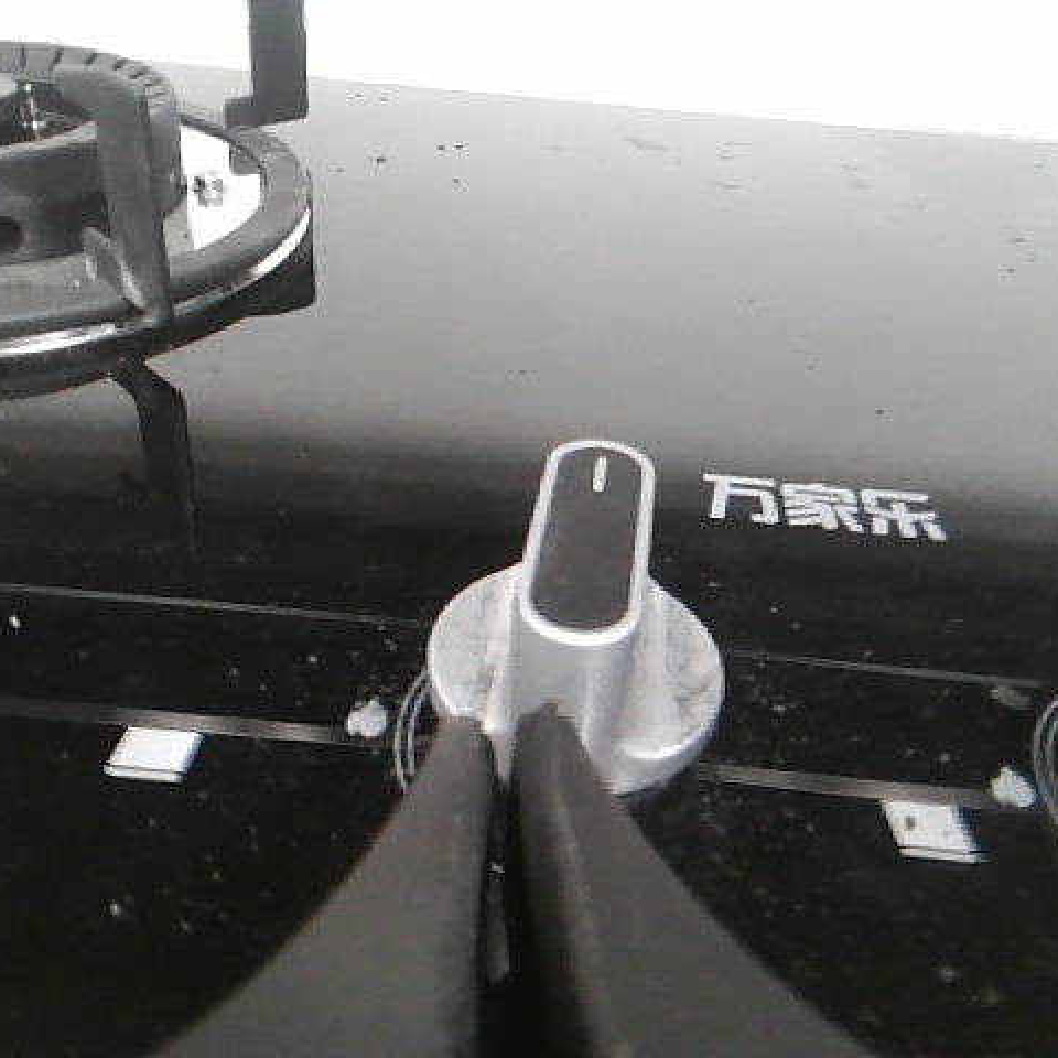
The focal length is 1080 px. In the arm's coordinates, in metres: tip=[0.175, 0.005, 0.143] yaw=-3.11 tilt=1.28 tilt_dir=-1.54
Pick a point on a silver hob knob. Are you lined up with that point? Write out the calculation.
Silver hob knob: pixel (583, 607)
Spot straight below the gripper: (488, 962)
Gap right in the image ≈ 0.009 m
Gap up in the image ≈ 0.023 m
Image right, in the arm's axes = (cos(yaw), sin(yaw)) = (cos(-3.11), sin(-3.11)) = (-1.000, -0.032)
Image up, in the arm's axes = (-sin(yaw), cos(yaw)) = (0.032, -1.000)
Move = gap right × image right + gap up × image up = 0.009 × (-1.000, -0.032) + 0.023 × (0.032, -1.000) = (-0.008, -0.023) m
Goal = tip + move = (0.175, 0.005) + (-0.008, -0.023) = (0.167, -0.018) m
Length of the move = √((-0.008)² + (-0.023)²) = 0.024 m
Lined up (within 0.02 m)? 0.024 ≥ 0.02, so no
